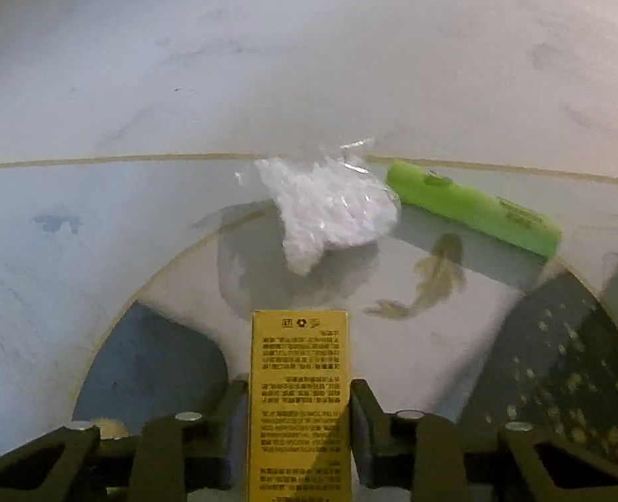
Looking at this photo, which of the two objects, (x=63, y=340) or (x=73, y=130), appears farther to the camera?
(x=73, y=130)

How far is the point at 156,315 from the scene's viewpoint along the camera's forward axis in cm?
20.3

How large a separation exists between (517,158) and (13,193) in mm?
273

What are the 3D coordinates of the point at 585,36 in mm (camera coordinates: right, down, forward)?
(181, -143, 269)

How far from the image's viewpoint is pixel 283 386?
0.429 ft

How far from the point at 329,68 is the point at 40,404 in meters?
0.227

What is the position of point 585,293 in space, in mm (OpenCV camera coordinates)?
(116, 17, 186)

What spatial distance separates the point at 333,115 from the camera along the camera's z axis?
248 millimetres

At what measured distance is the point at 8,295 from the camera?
0.217 m

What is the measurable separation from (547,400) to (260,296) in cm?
12.1

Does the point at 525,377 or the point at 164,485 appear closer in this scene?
the point at 164,485

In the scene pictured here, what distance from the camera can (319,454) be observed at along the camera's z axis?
0.395 ft

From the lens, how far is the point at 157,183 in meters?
0.239

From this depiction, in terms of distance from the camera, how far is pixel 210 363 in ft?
0.622

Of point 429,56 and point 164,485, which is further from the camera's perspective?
point 429,56

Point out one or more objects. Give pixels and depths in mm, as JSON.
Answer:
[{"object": "fish", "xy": [427, 282], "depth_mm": 197}, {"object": "gold box", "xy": [300, 415], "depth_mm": 126}]

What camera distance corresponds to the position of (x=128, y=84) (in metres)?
0.285

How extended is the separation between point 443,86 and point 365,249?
0.110 m
